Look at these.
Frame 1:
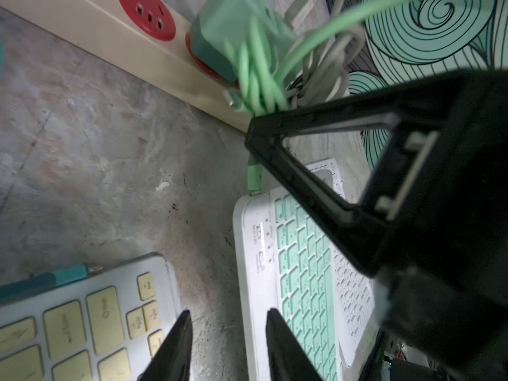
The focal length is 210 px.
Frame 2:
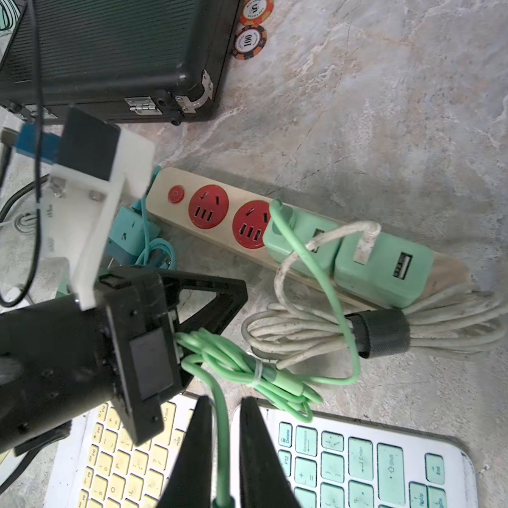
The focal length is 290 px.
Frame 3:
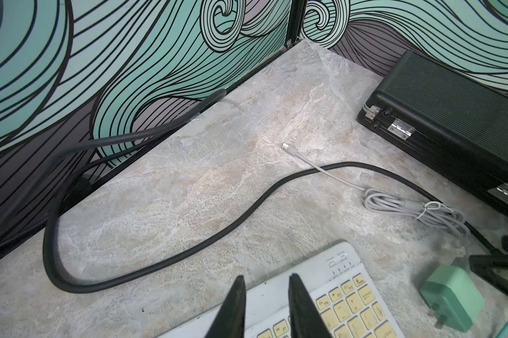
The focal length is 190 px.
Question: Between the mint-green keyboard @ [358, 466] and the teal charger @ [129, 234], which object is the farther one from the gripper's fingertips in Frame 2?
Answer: teal charger

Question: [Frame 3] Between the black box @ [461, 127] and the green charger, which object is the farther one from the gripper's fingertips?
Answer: black box

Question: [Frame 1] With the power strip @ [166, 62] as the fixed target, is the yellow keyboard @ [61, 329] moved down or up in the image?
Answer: up

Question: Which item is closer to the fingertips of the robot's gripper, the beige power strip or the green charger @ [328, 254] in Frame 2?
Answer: green charger

